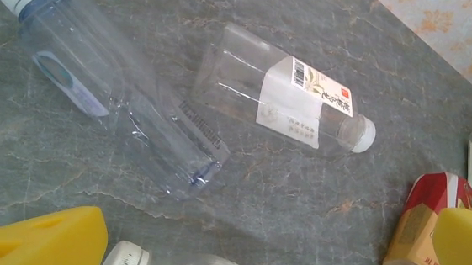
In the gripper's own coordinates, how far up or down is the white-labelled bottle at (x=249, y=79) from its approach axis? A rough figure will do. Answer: Go 3 centimetres down.
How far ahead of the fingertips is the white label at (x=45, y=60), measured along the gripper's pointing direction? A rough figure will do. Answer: 13 centimetres along the approach axis.
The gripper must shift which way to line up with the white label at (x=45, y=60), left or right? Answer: Should be left.
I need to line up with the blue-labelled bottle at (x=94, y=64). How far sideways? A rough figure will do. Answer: That's 11 centimetres left.
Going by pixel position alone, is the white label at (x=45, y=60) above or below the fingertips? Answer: The white label at (x=45, y=60) appears above the fingertips in the photo.
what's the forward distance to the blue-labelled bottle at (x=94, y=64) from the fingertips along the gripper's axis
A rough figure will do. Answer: Something like 13 centimetres.
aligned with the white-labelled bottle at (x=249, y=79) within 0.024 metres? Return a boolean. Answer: False
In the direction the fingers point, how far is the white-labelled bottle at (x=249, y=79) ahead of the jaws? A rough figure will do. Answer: Something like 19 centimetres.
